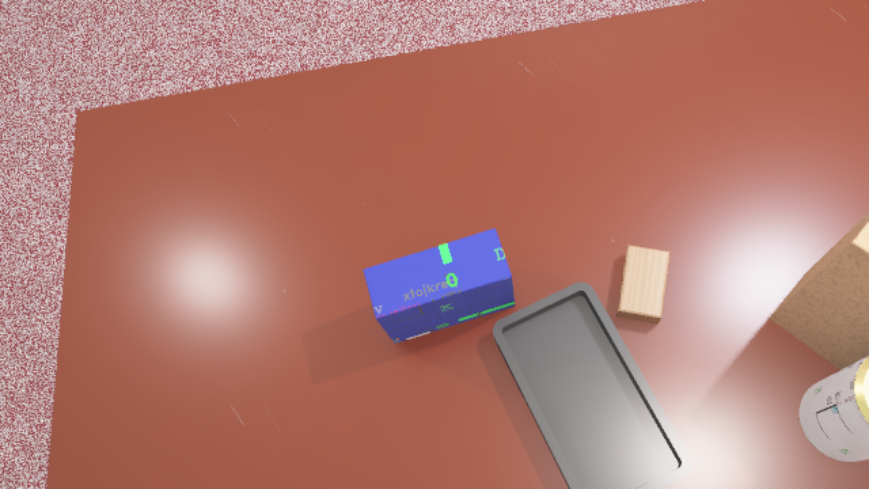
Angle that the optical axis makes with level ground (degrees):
68
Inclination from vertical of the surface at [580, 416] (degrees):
90
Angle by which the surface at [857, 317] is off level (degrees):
90
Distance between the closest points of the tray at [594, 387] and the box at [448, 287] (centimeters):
1.1
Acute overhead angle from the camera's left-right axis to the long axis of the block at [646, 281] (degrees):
77
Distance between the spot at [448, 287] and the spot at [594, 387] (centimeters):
15.5
